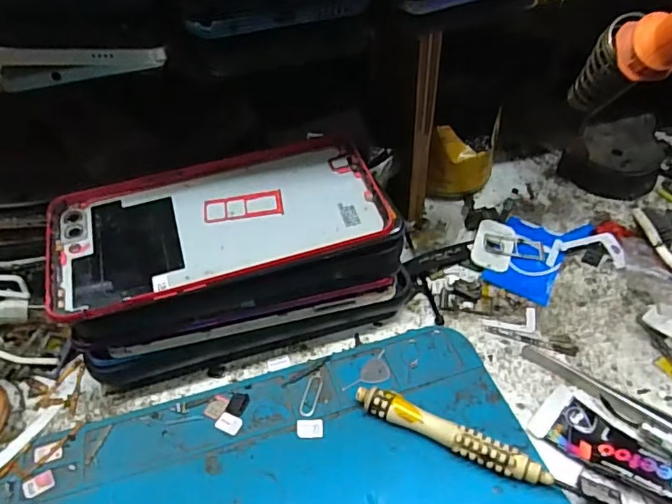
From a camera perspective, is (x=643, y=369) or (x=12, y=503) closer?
(x=12, y=503)

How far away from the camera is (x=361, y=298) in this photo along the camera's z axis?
28.6 cm

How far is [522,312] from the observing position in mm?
318

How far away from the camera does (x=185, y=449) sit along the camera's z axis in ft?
0.863

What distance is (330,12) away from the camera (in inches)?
8.51

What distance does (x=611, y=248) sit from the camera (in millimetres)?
348

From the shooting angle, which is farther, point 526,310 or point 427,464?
point 526,310

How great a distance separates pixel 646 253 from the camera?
0.335 metres

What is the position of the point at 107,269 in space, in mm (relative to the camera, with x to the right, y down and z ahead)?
(-103, 8, 246)

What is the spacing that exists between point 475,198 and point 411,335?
0.444 feet

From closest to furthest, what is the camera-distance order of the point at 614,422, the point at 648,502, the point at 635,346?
1. the point at 648,502
2. the point at 614,422
3. the point at 635,346

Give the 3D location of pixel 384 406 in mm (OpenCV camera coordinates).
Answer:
(24, 74, 263)

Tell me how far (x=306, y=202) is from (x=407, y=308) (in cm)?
9.8

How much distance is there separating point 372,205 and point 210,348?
111 mm

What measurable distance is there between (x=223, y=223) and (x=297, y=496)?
0.425 ft

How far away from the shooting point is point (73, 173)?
1.103ft

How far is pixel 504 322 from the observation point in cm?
31.3

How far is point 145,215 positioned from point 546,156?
30.9 cm

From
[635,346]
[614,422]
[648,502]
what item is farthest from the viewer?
[635,346]

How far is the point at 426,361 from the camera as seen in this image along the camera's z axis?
0.963 ft

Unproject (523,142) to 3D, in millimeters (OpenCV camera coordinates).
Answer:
(149, -87, 434)

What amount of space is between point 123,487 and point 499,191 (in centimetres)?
30.3

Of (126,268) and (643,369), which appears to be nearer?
(126,268)
